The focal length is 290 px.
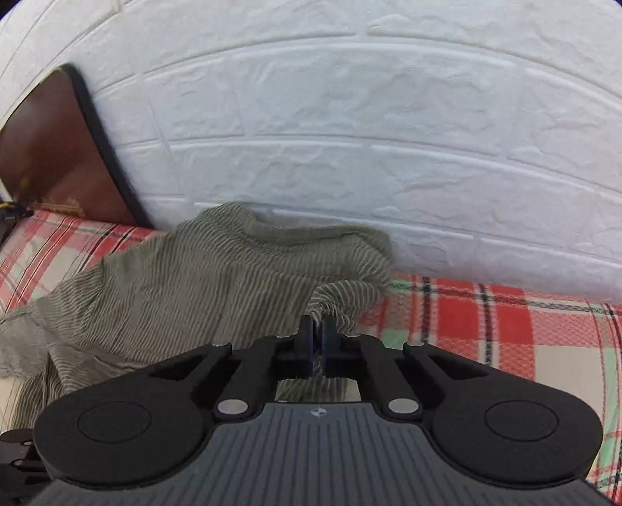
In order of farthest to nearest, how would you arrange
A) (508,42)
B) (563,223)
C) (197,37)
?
(563,223) > (197,37) > (508,42)

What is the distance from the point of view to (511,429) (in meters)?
0.04

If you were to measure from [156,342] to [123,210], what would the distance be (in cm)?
20.7

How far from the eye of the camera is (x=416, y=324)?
18.8 cm

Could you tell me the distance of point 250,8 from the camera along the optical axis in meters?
0.14

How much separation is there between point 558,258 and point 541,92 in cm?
17.5

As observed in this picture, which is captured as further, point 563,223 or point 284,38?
point 563,223

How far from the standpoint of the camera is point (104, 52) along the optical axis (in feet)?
0.57

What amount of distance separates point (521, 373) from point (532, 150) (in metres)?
0.16

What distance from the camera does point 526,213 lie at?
20.7 centimetres

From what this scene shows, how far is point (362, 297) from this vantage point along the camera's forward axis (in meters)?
0.17

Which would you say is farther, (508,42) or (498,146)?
(498,146)

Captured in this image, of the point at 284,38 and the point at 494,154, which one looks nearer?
the point at 284,38

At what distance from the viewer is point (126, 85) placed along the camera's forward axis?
7.90 inches

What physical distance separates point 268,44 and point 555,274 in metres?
0.34

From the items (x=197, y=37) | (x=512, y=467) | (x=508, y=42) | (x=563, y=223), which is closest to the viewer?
(x=512, y=467)

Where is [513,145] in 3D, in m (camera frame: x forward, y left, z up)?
(0.171, -0.146, 0.079)

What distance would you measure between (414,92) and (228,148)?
16.0 centimetres

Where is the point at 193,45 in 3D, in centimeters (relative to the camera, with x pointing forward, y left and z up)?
(17.0, 9.5, 15.9)

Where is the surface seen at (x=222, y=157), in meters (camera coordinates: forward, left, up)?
(0.247, 0.085, 0.086)

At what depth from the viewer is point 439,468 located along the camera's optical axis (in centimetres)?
3.7

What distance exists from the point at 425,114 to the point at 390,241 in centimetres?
12.8

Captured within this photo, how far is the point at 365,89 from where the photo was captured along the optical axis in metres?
0.18
